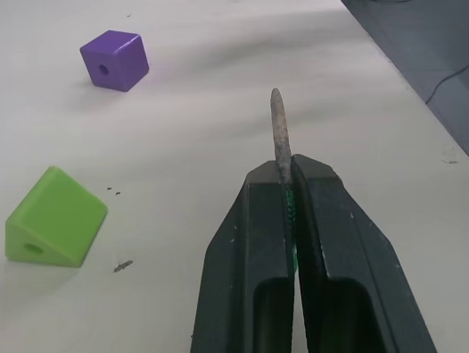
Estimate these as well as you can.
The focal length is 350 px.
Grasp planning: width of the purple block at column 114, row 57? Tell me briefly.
The purple block at column 114, row 57 is roughly 39 mm across.

